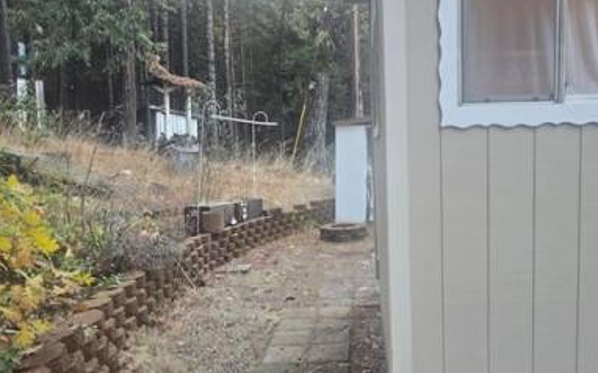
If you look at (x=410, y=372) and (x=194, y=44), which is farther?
(x=194, y=44)

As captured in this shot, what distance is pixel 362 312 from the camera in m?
4.96

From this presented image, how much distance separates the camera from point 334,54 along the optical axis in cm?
2095

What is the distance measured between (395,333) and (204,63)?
17480 mm

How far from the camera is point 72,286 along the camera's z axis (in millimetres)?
3347

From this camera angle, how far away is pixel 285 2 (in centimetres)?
2157

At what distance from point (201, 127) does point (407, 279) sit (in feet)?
35.6

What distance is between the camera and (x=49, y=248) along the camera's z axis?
2694 millimetres

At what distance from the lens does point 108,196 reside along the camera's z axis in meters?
6.19

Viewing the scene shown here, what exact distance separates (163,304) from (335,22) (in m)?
17.3

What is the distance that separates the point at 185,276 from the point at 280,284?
0.95 metres

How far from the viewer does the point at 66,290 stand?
11.0 feet

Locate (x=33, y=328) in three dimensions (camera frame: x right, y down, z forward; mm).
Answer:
(-1058, 583, 2680)

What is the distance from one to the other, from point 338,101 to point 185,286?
16.8 meters

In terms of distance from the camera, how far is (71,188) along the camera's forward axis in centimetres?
602

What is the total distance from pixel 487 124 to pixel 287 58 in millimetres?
19426

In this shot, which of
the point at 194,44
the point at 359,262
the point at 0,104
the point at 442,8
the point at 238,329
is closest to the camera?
the point at 442,8

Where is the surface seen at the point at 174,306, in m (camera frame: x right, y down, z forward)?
(-0.99, 0.99, 5.26)

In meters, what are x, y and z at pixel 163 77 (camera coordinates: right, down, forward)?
(-2.08, -1.69, 10.42)

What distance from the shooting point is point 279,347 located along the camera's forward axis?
166 inches

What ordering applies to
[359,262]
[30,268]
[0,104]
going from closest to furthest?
[30,268] < [359,262] < [0,104]

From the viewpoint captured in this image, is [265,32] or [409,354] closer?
[409,354]

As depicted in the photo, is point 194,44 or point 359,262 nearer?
point 359,262
